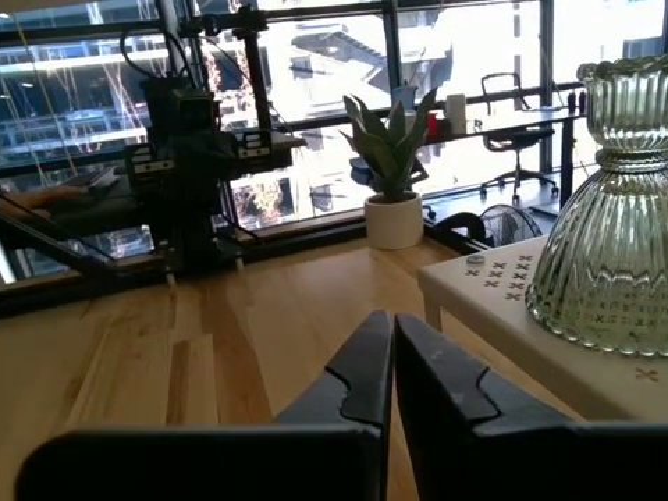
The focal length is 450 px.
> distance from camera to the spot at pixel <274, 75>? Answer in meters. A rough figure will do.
3.57m
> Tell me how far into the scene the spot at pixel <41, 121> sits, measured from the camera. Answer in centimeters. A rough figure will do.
312cm
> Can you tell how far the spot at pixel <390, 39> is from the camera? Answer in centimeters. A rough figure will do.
366cm
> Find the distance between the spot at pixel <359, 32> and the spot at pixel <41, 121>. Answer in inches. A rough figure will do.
95in
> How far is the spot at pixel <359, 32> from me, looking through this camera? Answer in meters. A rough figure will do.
3.61m
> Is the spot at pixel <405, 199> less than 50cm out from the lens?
nope
